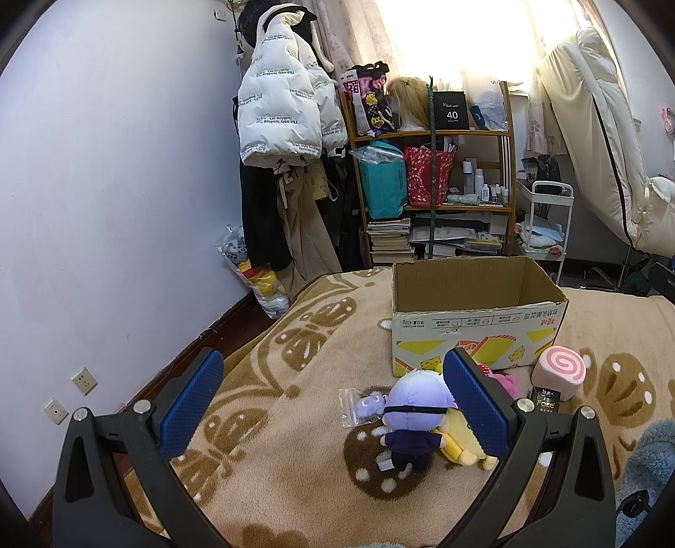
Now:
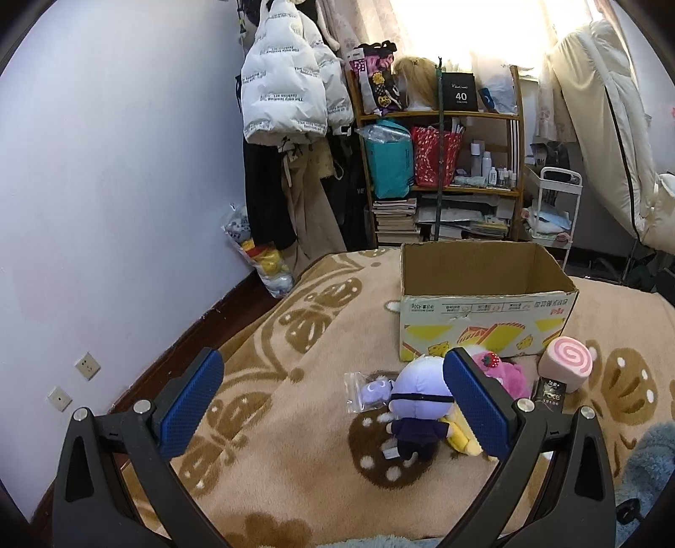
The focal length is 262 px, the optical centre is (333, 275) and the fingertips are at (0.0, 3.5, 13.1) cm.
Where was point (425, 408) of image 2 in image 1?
[418, 419]
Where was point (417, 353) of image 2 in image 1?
[409, 367]
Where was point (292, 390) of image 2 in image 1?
[288, 407]
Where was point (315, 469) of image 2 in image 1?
[311, 482]
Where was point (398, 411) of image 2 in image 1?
[391, 424]
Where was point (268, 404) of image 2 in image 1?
[264, 420]
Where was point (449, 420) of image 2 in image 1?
[442, 431]
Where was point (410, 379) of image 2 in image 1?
[402, 392]
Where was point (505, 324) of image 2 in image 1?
[496, 337]
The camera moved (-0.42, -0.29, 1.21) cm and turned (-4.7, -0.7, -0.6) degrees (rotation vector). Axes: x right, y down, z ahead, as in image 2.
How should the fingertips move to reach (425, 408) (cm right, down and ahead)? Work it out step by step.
In image 1: (418, 419)
Lens distortion: too large to triangulate
Depth by eye: about 20.9 cm
Right of the camera: about 8.5 cm
Down from the camera: about 12.4 cm
From the fingertips = (right, down, depth) - fingertips = (8.5, 12.4, 20.9) - (0.0, 3.5, 13.1) = (8.5, 8.9, 7.8) cm
Between the fingers? no
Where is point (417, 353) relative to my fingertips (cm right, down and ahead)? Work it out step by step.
In image 1: (409, 367)
Lens distortion: small
With the camera's turn undone = (409, 367) rotated by (4.7, 0.7, 0.6) degrees = (410, 345)
Parallax in y = 345 - 353 = -8 px, too small to triangulate
Depth by eye: about 32.1 cm
Right of the camera: about 11.0 cm
Down from the camera: about 10.3 cm
From the fingertips = (right, down, depth) - fingertips = (11.0, 10.3, 32.1) - (0.0, 3.5, 13.1) = (11.0, 6.8, 19.0) cm
Between the fingers? no
